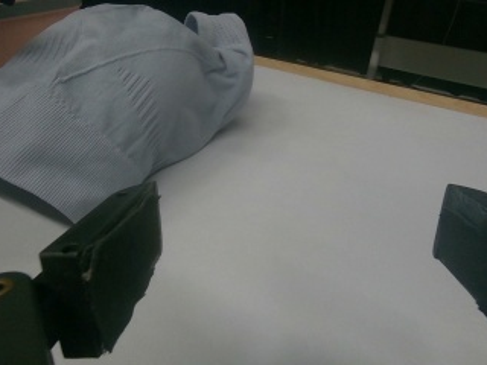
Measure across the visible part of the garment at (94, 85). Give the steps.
Real size ≈ 12.5 cm
Endpoints: (58, 22), (146, 176)
Size in the image = √((146 - 58)² + (176 - 22)²) = 177 px
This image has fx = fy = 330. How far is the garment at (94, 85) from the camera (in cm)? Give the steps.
Distance = focal length × real size / size in the image = 330 × 12.5 / 177 = 23.3 cm
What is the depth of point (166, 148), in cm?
26.2
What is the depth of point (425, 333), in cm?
17.8
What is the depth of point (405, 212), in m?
0.254
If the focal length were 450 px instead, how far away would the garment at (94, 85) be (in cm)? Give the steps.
Distance = focal length × real size / size in the image = 450 × 12.5 / 177 = 31.8 cm
